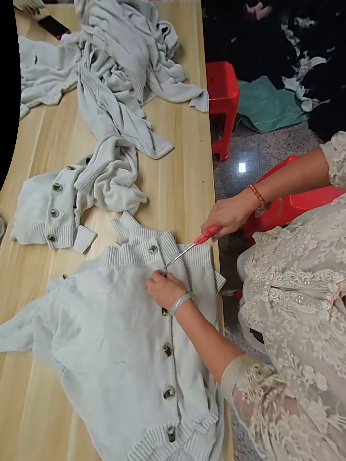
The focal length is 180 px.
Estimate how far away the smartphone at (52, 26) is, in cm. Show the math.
Edge pixels: (37, 20), (70, 33)
True size parallel to the image plane ≈ 17.4 cm
Size in the image = √((70 - 37)² + (33 - 20)²) = 35 px
Distance from the camera = focal length × true size / size in the image = 180 × 17.4 / 35 = 89.5 cm
